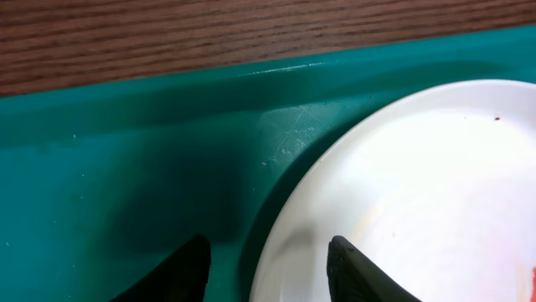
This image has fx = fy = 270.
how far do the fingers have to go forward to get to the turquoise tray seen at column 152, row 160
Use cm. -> about 3.1cm
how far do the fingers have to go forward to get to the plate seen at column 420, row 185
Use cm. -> about 2.8cm
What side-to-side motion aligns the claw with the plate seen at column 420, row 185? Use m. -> right: 0.066m
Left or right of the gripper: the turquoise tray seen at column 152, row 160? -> left
